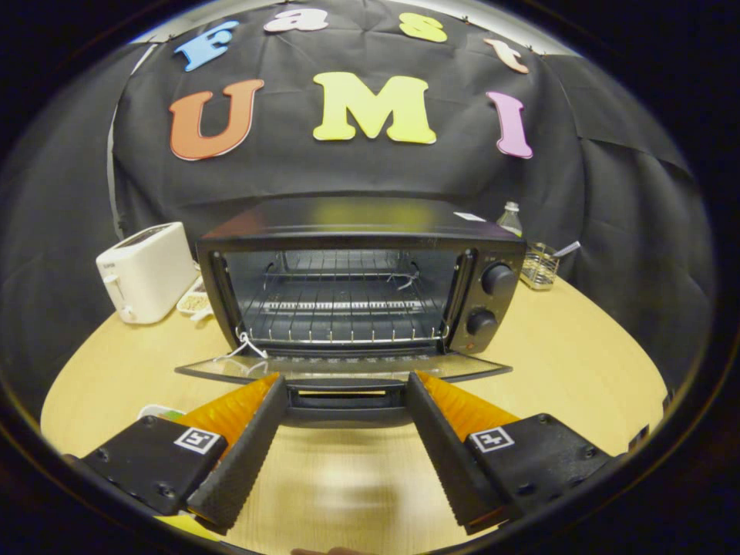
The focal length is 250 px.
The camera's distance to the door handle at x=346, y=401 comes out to 13.6 cm.
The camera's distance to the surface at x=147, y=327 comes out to 33.2 cm.
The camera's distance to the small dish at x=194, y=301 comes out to 40.5 cm.
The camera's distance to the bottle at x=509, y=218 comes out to 42.4 cm.
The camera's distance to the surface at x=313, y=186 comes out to 60.0 cm.
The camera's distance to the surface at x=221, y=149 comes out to 51.6 cm.
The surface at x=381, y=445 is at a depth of 19.9 cm.
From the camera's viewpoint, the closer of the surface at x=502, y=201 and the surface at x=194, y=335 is the surface at x=194, y=335.
